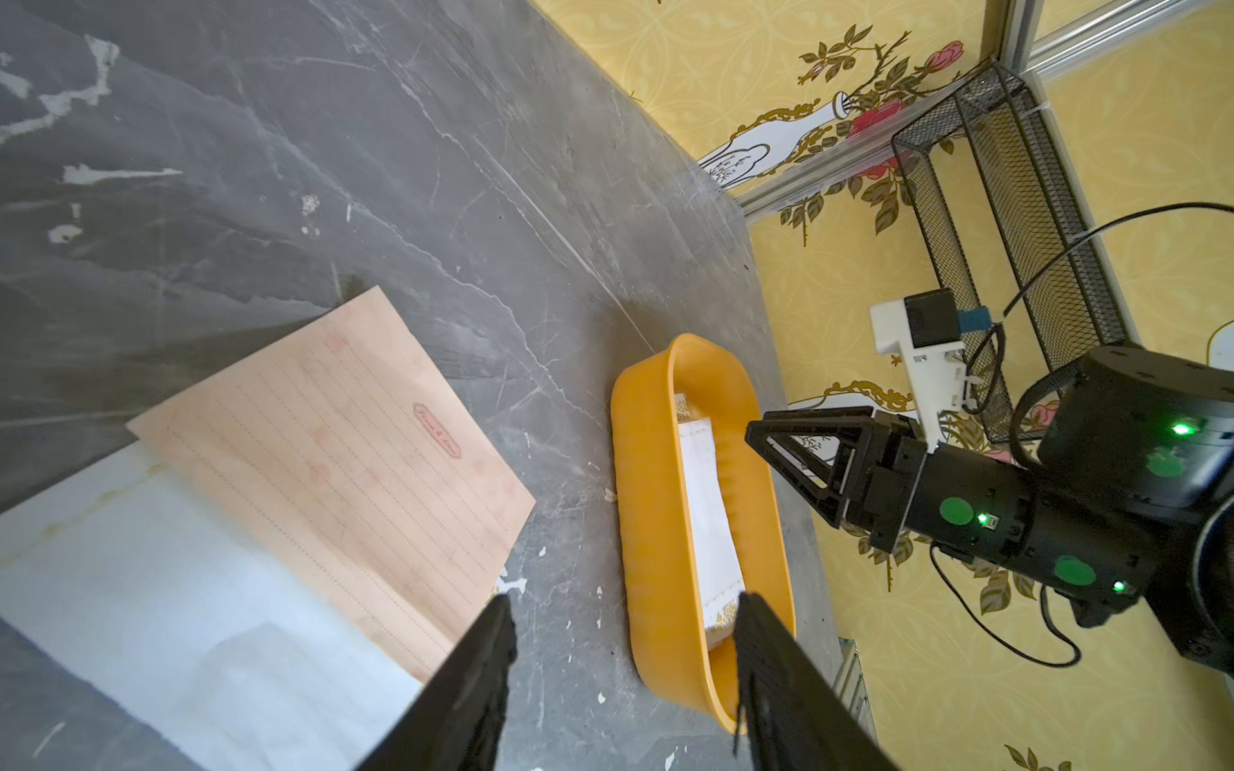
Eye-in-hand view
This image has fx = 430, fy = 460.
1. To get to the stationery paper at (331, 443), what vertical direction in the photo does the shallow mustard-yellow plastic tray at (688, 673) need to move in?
Up.
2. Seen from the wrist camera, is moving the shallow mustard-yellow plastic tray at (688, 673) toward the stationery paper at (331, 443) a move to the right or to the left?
Left.
